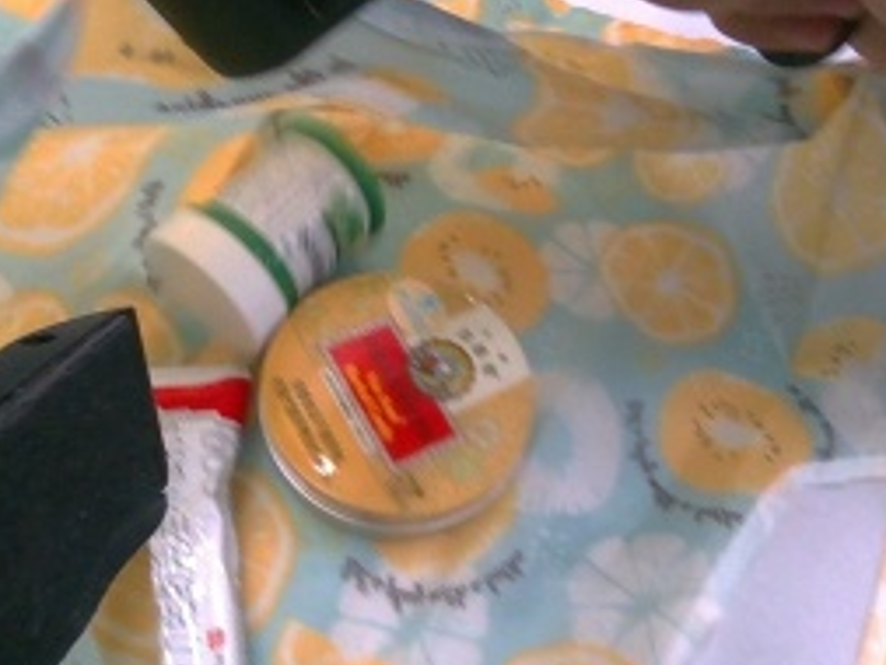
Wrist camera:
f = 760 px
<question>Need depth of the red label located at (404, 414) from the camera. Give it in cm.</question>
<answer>19.3</answer>
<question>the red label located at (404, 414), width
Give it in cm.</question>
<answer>1.5</answer>
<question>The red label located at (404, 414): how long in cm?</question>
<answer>3.5</answer>
